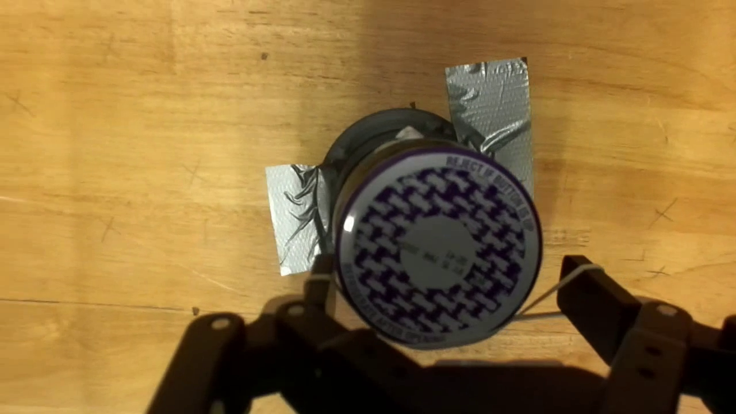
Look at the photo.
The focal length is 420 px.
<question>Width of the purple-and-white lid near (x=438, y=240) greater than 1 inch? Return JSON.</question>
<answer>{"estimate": true}</answer>
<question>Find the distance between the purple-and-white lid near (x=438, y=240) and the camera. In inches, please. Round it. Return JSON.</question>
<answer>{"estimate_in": 5}</answer>
